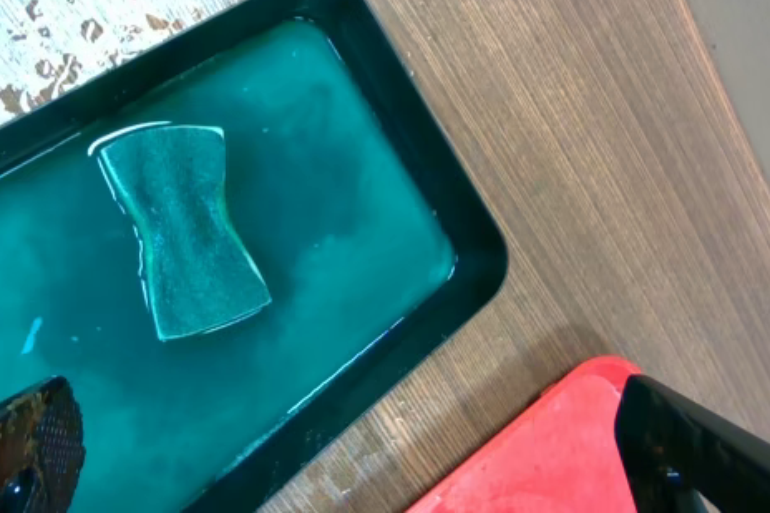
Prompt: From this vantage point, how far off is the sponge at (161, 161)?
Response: 23.2 cm or so.

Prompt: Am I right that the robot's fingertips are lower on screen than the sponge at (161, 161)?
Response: Yes.

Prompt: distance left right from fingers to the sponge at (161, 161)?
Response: My estimate is 8.1 cm left.

